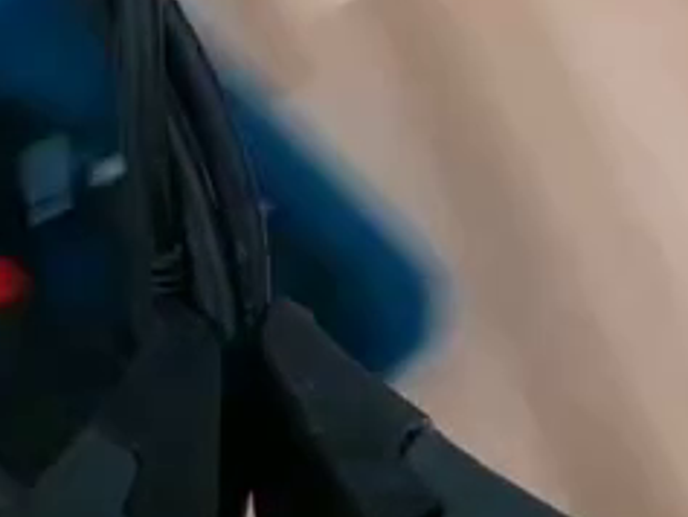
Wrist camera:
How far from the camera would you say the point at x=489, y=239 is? approx. 33.8cm
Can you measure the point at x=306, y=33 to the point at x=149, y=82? approx. 27.2cm
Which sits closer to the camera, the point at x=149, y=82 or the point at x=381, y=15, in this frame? the point at x=149, y=82
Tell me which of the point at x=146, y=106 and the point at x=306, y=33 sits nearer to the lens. the point at x=146, y=106
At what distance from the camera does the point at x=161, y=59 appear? approx. 10.5cm
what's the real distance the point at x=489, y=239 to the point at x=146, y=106 approx. 24.5cm
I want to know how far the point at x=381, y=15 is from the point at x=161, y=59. approx. 27.1cm
